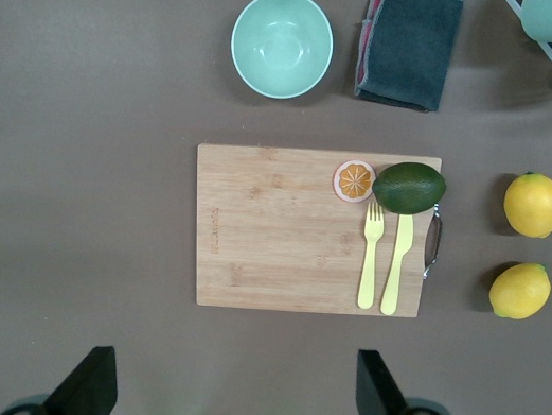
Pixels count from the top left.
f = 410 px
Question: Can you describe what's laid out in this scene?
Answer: A wooden cutting board lies on a gray surface, holding a citrus slice, a dark green fruit and a pale yellow fork and knife. Around it are a mint-colored bowl, a folded dark cloth and two lemons. Two dark gripper fingers show at the bottom edge.

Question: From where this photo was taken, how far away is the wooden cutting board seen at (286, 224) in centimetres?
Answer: 57.4

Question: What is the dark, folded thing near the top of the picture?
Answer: It is a folded dark blue-green cloth, perhaps a towel.

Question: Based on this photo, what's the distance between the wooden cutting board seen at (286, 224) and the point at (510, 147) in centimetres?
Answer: 32.1

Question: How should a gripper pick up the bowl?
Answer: Pinch its rim from above.

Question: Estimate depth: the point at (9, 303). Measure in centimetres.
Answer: 62.5

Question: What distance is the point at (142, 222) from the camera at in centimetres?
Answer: 59.2

